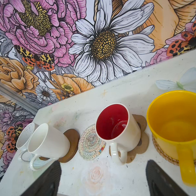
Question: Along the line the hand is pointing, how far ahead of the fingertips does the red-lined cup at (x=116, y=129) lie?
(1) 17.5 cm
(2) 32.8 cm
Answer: 1

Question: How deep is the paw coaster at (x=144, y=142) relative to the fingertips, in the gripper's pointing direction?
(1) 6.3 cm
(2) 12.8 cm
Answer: 2

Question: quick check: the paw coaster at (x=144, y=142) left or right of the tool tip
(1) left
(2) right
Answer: 2

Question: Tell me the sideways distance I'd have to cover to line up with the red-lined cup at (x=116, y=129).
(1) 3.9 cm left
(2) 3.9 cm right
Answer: 2

